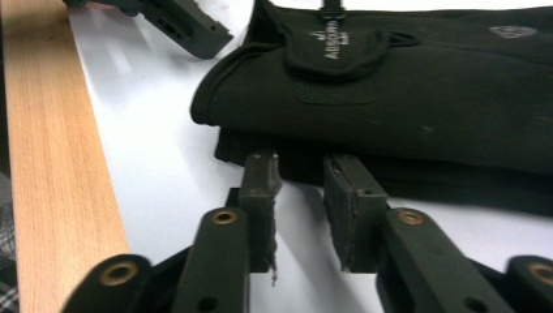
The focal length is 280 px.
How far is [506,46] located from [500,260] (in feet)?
0.243

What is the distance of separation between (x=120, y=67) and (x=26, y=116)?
0.221ft

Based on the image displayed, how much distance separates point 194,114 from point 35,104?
148mm

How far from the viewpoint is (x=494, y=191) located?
0.095 meters

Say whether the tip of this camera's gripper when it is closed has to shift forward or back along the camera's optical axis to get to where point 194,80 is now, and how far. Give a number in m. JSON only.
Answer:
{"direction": "forward", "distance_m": 0.044}

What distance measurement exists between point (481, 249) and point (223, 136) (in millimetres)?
100

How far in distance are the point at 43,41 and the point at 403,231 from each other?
0.264 metres

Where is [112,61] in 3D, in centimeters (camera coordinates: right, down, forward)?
(-9.7, -5.6, 16.7)

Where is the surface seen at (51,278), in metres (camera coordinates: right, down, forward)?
(-0.100, 0.054, 0.125)

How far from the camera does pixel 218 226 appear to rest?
62 millimetres

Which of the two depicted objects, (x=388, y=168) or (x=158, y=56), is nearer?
(x=388, y=168)

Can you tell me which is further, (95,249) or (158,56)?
(158,56)

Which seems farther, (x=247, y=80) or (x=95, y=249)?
(x=95, y=249)

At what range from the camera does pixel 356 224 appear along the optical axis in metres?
0.069

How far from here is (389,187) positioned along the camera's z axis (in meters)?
0.100

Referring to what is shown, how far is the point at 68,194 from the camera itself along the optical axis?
0.473 feet

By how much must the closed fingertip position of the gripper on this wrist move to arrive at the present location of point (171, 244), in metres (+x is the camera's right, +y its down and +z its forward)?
(-0.051, 0.029, 0.002)

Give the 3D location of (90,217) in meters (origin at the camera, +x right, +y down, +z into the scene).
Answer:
(-0.091, 0.030, 0.138)

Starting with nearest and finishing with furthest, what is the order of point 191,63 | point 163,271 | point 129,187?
point 163,271 → point 129,187 → point 191,63

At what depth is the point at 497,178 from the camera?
0.093 meters

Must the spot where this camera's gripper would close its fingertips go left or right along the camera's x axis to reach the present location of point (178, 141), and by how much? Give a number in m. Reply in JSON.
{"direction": "left", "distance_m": 0.057}

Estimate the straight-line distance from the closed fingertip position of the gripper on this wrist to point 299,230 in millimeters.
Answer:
24

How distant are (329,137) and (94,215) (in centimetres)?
12.2

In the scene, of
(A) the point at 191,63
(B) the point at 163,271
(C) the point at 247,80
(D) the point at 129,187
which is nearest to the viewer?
(B) the point at 163,271

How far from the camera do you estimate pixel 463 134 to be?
3.64 inches

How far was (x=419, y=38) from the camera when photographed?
0.340 feet

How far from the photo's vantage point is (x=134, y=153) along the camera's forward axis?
135 mm
